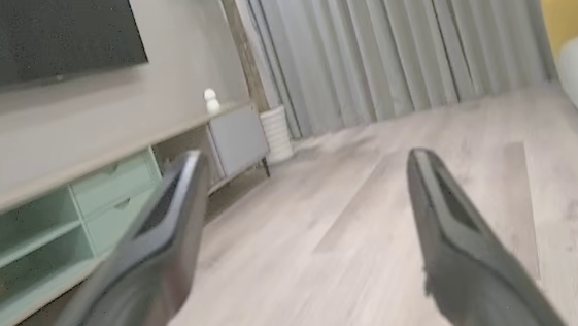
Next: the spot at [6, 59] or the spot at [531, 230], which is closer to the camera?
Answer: Looks like the spot at [531, 230].
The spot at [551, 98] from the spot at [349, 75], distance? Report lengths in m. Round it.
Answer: roughly 1.5 metres
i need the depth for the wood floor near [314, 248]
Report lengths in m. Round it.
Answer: 1.8 metres, roughly.
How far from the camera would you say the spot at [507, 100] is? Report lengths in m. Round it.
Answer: About 3.0 metres from the camera.
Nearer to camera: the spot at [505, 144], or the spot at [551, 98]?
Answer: The spot at [505, 144] sits closer.
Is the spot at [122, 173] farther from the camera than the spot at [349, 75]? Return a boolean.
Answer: false
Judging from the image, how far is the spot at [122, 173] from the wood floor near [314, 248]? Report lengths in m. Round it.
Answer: ~0.8 metres
